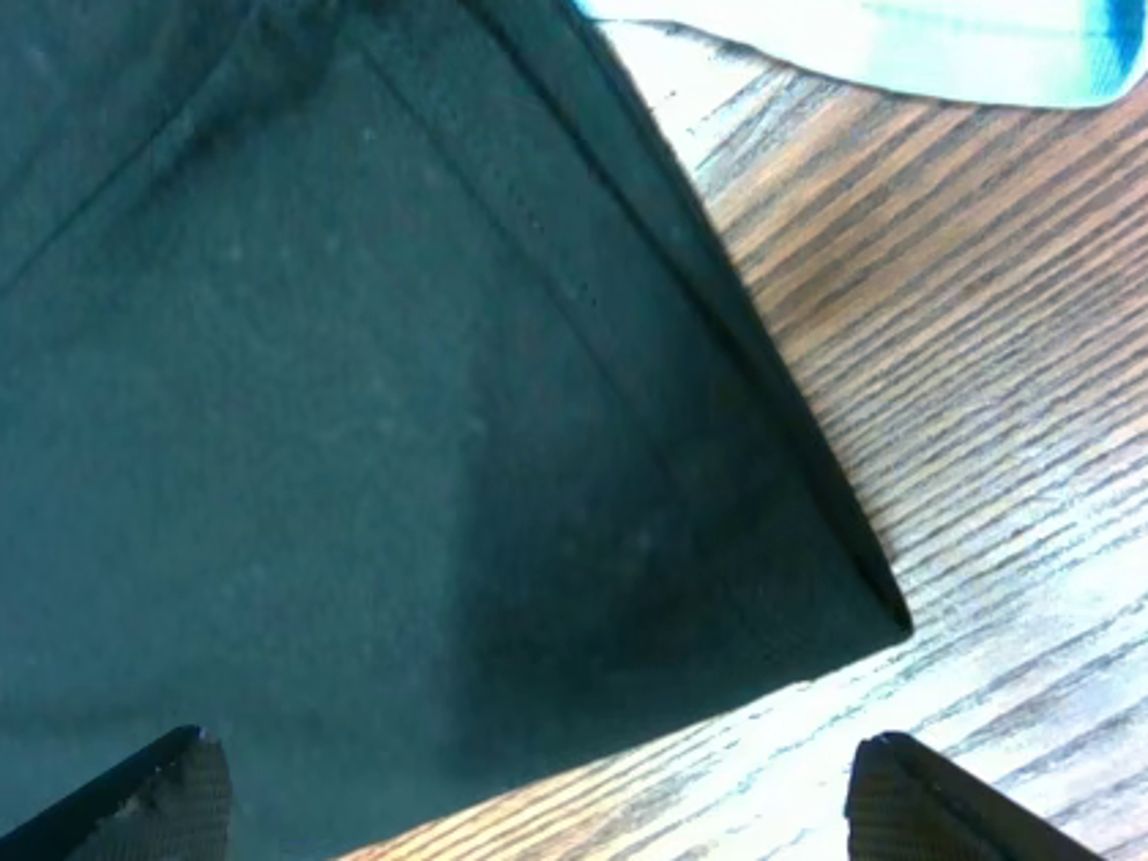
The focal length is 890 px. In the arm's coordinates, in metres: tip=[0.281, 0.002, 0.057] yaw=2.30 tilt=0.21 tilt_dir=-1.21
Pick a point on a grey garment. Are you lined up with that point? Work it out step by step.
Grey garment: at (236, 411)
Where the gripper would land: (611, 522)
Gap right in the image ≈ -0.071 m
Gap up in the image ≈ 0.015 m
Image right, in the arm's axes = (cos(yaw), sin(yaw)) = (cos(2.30), sin(2.30)) = (-0.666, 0.746)
Image up, in the arm's axes = (-sin(yaw), cos(yaw)) = (-0.746, -0.666)
Move = gap right × image right + gap up × image up = -0.071 × (-0.666, 0.746) + 0.015 × (-0.746, -0.666) = (0.036, -0.063) m
Goal = tip + move = (0.281, 0.002) + (0.036, -0.063) = (0.317, -0.061) m
Length of the move = √(0.036² + (-0.063)²) = 0.073 m
Lined up (within 0.02 m)? 0.073 ≥ 0.02, so no
